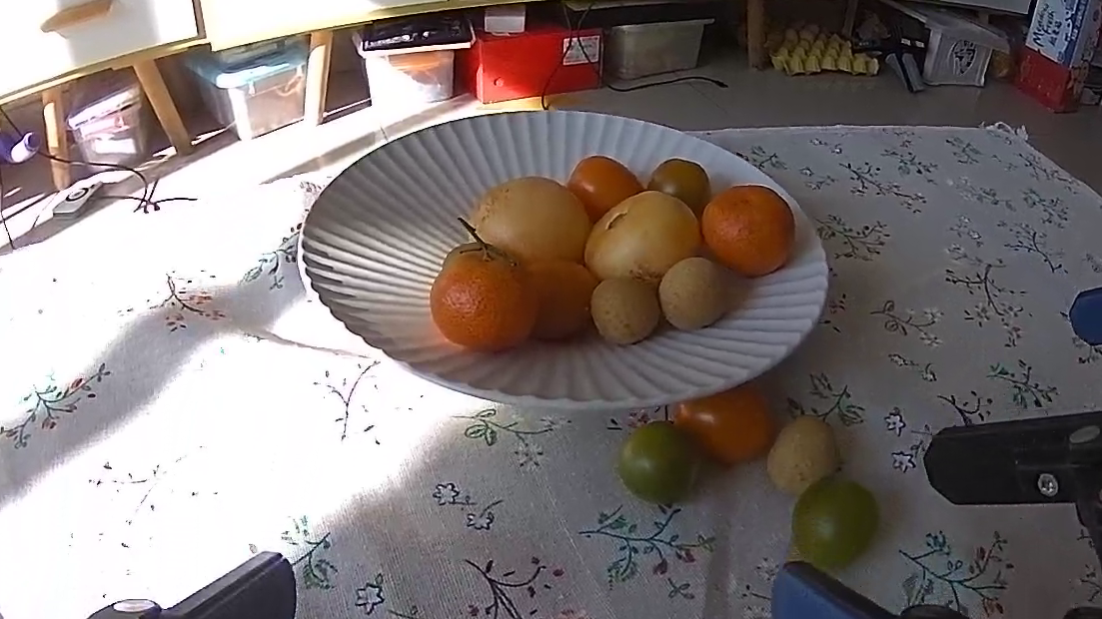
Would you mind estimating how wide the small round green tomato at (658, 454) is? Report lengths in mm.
~25 mm
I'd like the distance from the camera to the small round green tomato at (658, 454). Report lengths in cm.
~23 cm
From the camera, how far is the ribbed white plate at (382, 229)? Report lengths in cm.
~30 cm
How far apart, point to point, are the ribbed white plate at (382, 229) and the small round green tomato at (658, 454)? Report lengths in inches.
~6 in
